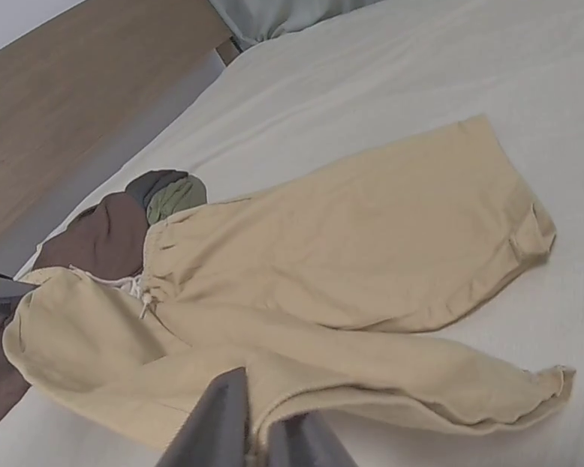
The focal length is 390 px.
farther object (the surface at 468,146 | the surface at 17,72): The surface at 17,72
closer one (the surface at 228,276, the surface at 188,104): The surface at 228,276
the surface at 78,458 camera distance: 35 centimetres
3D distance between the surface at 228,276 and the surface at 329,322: 15 centimetres
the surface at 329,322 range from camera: 32 centimetres
